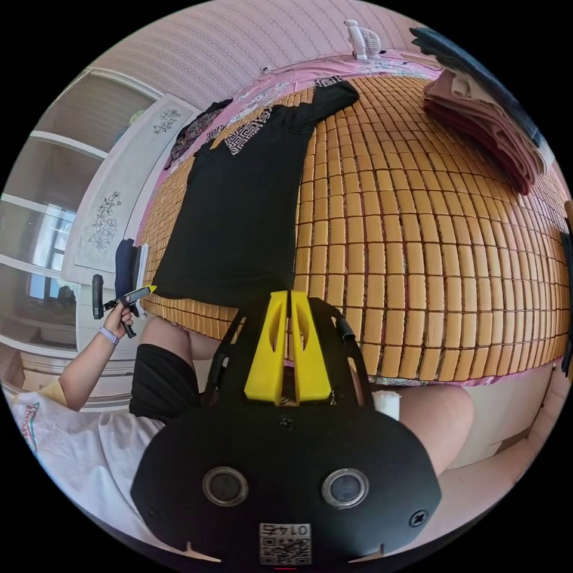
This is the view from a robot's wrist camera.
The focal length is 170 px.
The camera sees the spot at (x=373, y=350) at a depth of 17.3 cm.
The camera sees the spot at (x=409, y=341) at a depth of 15.4 cm.
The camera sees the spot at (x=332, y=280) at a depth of 20.7 cm.
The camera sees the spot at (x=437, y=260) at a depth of 14.8 cm.
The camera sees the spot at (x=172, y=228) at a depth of 49.5 cm.
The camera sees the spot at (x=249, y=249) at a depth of 27.4 cm.
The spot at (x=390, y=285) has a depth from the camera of 17.3 cm.
